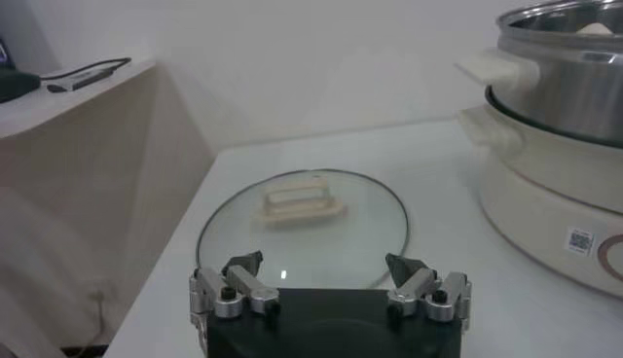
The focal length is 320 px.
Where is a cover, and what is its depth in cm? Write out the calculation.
Position in the image: (302, 229)
Edge pixels: (204, 227), (407, 230)
Size in pixels = √((407 - 204)² + (230 - 227)²) = 203 px
Physical size ≈ 28.1 cm
Depth = focal length × physical size / size in pixels = 320 × 28.1 / 203 = 44.3 cm
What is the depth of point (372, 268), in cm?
35.7
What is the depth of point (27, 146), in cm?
70.4
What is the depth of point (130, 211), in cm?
78.5
